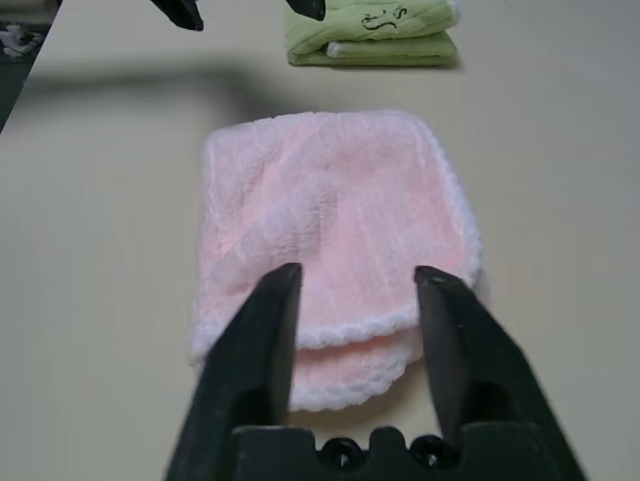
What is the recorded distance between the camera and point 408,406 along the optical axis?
0.656 feet

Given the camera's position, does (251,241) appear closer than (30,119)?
Yes

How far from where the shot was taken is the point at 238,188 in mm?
236

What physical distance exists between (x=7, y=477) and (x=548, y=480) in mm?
194

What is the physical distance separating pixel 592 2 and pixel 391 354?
774 millimetres

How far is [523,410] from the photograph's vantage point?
73 mm

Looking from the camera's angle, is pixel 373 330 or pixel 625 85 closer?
pixel 373 330

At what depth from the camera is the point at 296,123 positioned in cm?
25.7

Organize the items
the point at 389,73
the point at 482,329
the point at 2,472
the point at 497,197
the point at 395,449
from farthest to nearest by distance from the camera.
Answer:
the point at 389,73, the point at 497,197, the point at 2,472, the point at 482,329, the point at 395,449

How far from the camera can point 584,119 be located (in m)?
0.420

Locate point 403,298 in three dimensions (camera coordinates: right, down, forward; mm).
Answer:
(38, 27, 201)

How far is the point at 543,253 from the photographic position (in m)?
0.283

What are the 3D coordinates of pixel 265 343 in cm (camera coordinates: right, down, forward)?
(-1.1, 2.1, 9.0)

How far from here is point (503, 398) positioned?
0.078 m

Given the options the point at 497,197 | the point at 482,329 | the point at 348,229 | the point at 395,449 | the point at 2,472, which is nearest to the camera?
the point at 395,449

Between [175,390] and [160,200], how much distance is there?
0.133 metres

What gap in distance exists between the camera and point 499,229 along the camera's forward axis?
294 millimetres

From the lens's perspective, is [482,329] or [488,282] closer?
[482,329]

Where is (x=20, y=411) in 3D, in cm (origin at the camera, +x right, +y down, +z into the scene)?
(-12.7, 7.3, 18.2)

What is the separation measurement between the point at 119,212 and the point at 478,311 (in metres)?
0.237

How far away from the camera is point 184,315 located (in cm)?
22.3

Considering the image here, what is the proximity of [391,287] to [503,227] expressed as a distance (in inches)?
5.22

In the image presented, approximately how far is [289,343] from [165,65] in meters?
0.391
